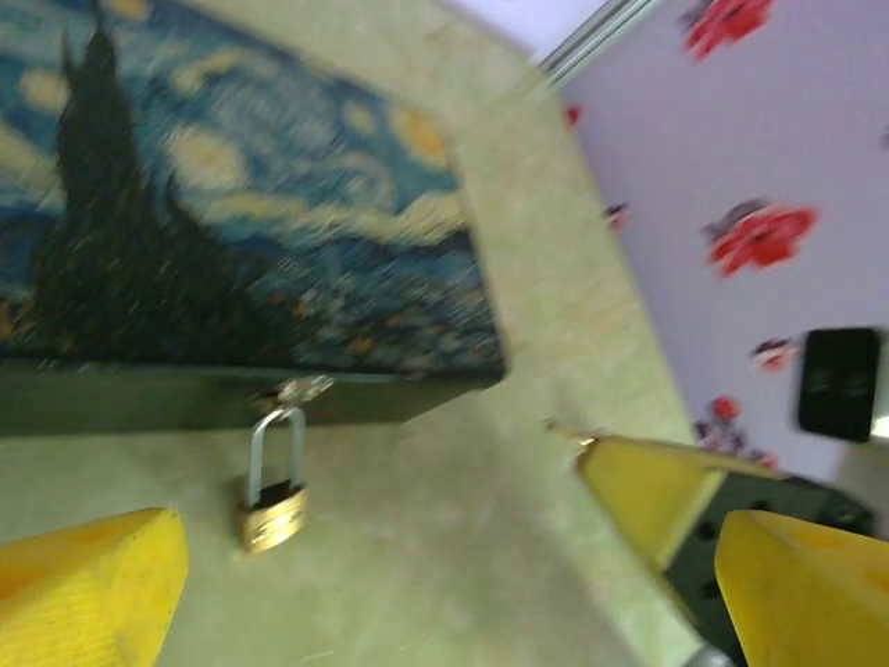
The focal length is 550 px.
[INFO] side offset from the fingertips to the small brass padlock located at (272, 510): left 79 mm
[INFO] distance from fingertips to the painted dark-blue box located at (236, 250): 152 mm
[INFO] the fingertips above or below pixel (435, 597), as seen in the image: above
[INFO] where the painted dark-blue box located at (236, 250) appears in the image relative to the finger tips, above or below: above
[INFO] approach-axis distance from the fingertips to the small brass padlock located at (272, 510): 101 mm
